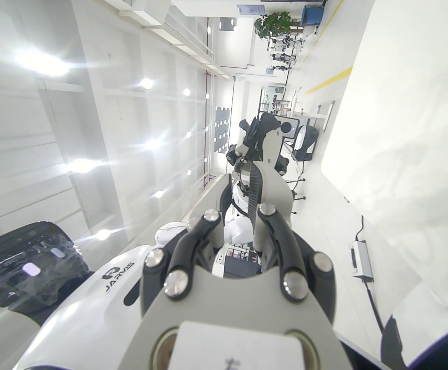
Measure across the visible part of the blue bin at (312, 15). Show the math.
Actual span ≈ 46.1 cm
Opposite edges: (302, 15), (322, 17)
Span in pixels = √((322 - 302)² + (17 - 15)²) = 20 px
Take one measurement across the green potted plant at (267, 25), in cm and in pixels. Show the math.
Actual span ≈ 101.4 cm
Opposite edges: (254, 28), (292, 21)
Span in pixels = √((292 - 254)² + (28 - 21)²) = 39 px
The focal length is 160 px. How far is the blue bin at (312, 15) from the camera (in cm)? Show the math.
Depth = focal length × actual span / span in pixels = 160 × 46.1 / 20 = 368.8 cm
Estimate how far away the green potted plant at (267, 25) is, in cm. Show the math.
Depth = focal length × actual span / span in pixels = 160 × 101.4 / 39 = 416.0 cm
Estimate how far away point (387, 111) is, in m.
0.34
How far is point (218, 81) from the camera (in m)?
7.56
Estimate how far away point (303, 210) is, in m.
2.87
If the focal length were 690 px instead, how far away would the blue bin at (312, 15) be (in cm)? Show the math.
Depth = focal length × actual span / span in pixels = 690 × 46.1 / 20 = 1590.5 cm
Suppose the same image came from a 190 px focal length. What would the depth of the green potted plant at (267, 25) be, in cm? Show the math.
Depth = focal length × actual span / span in pixels = 190 × 101.4 / 39 = 494.0 cm
